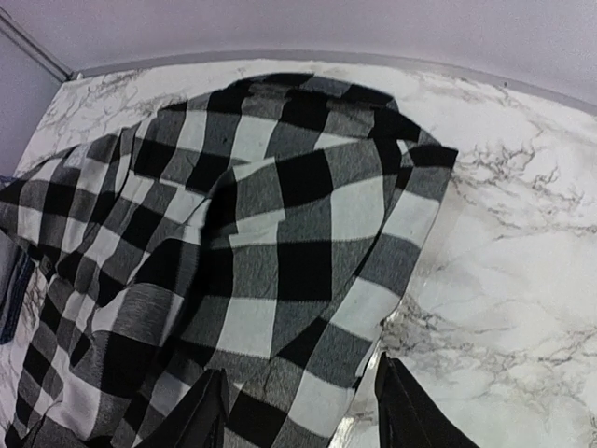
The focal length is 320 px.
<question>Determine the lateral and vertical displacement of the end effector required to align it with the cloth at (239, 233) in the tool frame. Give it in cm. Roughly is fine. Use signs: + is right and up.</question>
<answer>(-4, -3)</answer>
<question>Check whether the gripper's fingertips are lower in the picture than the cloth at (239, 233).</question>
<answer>yes</answer>
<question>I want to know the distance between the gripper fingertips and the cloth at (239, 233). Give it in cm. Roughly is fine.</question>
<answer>17</answer>
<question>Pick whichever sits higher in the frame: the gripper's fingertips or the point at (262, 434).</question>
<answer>the gripper's fingertips</answer>
